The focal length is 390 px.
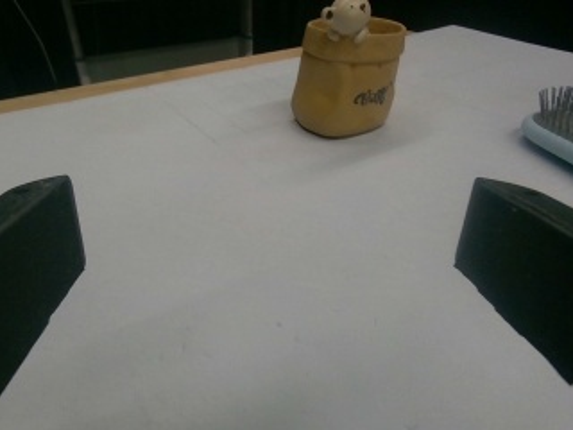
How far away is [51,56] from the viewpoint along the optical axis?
1.395 meters

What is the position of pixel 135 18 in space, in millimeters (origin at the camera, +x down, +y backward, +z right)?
(-801, -1529, -618)

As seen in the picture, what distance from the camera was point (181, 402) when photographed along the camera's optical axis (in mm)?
141

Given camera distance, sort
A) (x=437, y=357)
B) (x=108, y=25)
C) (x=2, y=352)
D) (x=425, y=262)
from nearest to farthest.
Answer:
1. (x=2, y=352)
2. (x=437, y=357)
3. (x=425, y=262)
4. (x=108, y=25)

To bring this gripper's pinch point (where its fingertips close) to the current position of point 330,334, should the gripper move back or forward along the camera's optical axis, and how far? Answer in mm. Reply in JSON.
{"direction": "forward", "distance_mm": 63}

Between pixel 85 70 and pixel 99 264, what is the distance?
158.0 cm

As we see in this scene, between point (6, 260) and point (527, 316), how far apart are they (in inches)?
3.66

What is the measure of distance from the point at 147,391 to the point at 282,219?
0.397 ft

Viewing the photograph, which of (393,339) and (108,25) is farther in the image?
(108,25)

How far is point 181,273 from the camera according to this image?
19.2cm

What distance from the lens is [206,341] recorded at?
0.163 meters

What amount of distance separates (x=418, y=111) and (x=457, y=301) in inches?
9.19

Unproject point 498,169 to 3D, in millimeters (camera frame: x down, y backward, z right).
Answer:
(-33, -296, 153)

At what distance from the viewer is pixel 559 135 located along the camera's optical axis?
29.5 cm

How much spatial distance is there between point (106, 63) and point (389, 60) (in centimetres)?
156.7

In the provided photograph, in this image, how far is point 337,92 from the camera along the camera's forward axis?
0.297 m

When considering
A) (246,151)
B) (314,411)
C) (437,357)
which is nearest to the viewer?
(314,411)

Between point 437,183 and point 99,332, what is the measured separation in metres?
0.228

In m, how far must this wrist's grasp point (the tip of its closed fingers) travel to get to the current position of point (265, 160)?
0.184

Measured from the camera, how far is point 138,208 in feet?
0.760

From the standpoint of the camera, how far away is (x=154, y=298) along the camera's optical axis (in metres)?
0.179

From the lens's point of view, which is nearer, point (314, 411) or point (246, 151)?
point (314, 411)

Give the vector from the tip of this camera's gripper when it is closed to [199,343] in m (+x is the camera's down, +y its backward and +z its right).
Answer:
(0.059, -0.054, -0.032)

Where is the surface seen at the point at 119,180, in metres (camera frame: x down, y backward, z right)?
(-0.024, -0.255, -0.114)

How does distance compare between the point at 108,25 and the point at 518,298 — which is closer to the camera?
the point at 518,298

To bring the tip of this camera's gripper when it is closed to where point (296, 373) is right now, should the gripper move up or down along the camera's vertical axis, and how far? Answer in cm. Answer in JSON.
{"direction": "down", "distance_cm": 6.7}

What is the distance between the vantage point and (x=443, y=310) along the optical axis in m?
0.186
